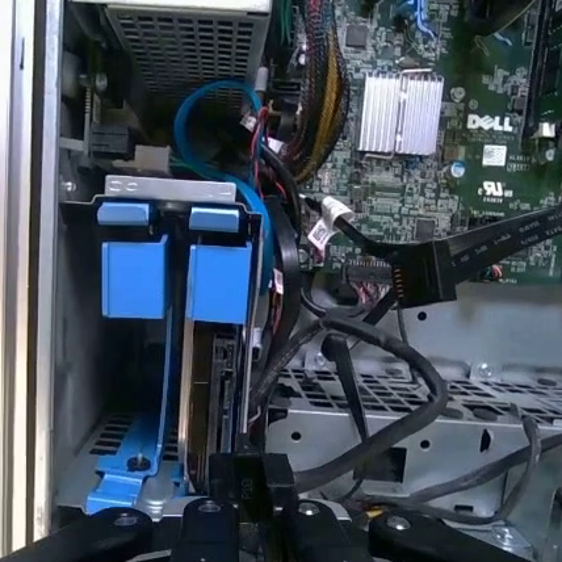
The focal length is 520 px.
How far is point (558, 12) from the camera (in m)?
0.274
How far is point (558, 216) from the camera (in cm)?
15.1
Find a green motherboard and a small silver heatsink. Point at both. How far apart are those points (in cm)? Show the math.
Green motherboard: pixel (489, 173), depth ≈ 30.0 cm
Small silver heatsink: pixel (402, 104), depth ≈ 28.9 cm
Difference across the image ≈ 6.6 cm
Depth difference = 30.0 - 28.9 = 1.1 cm
Distance = √(difference across the image² + depth difference²) = √(6.6² + 1.1²) = 6.7 cm
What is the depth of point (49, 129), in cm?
15.9
